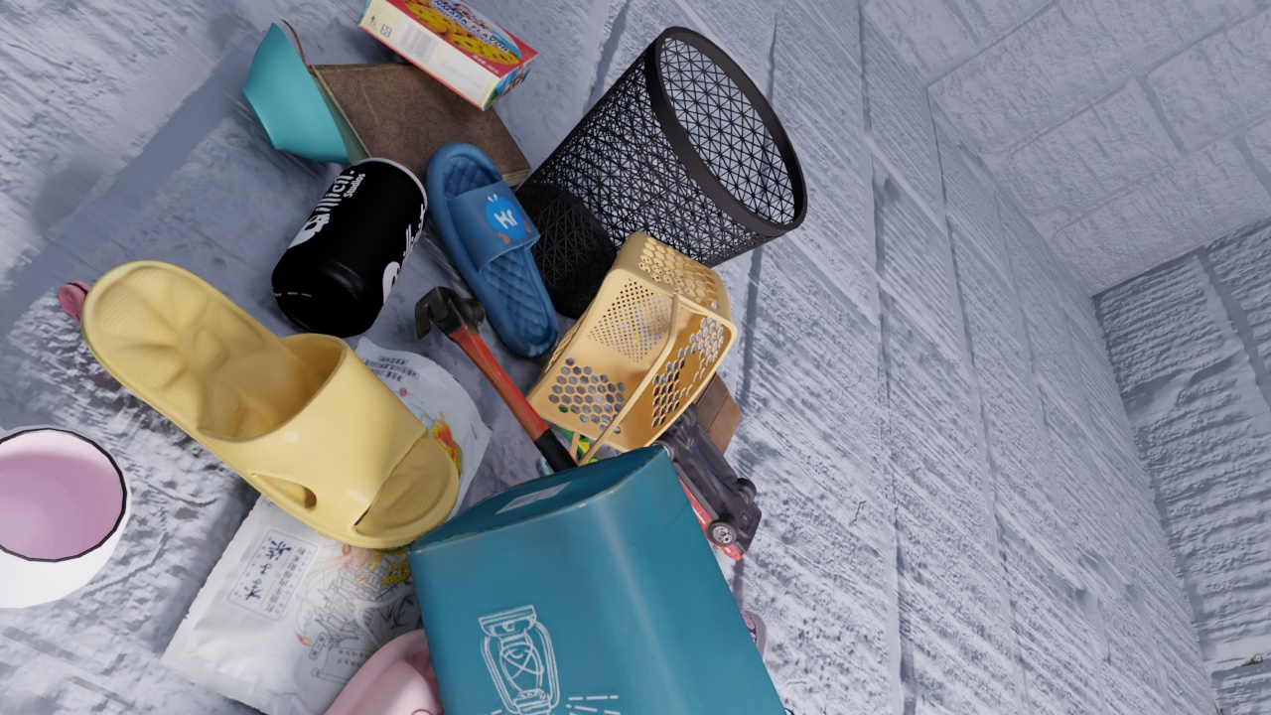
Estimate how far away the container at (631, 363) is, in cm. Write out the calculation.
Opposite edges: (700, 263), (572, 455)
Actual size parallel to the image plane ≈ 20.4 cm
Size in pixels = sqrt((700 - 572)^2 + (455 - 263)^2) = 231 px
Focal length ≈ 910 px
Distance = focal length * actual size / size in pixels = 910 * 20.4 / 231 = 80.4 cm
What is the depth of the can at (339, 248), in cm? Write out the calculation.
Opposite edges: (405, 167), (301, 330)
Actual size parallel to the image plane ≈ 15.3 cm
Size in pixels = sqrt((405 - 301)^2 + (330 - 167)^2) = 193 px
Distance = focal length * actual size / size in pixels = 910 * 15.3 / 193 = 72.1 cm
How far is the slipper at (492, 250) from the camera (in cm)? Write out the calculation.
Opposite edges: (438, 148), (554, 344)
Actual size parallel to the image plane ≈ 21.2 cm
Size in pixels = sqrt((554 - 438)^2 + (344 - 148)^2) = 228 px
Distance = focal length * actual size / size in pixels = 910 * 21.2 / 228 = 84.6 cm
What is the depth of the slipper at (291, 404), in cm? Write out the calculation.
Opposite edges: (112, 268), (441, 523)
Actual size parallel to the image plane ≈ 26.4 cm
Size in pixels = sqrt((441 - 112)^2 + (523 - 268)^2) = 416 px
Distance = focal length * actual size / size in pixels = 910 * 26.4 / 416 = 57.8 cm
